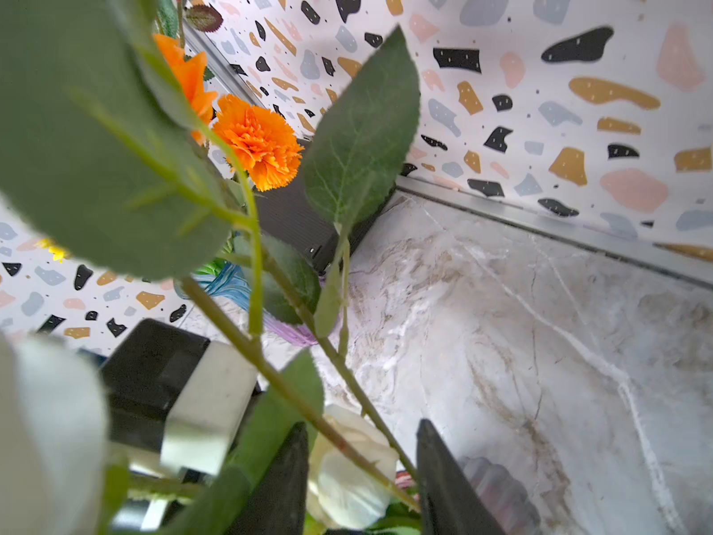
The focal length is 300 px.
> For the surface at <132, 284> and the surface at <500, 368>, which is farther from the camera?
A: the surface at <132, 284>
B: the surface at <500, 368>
A
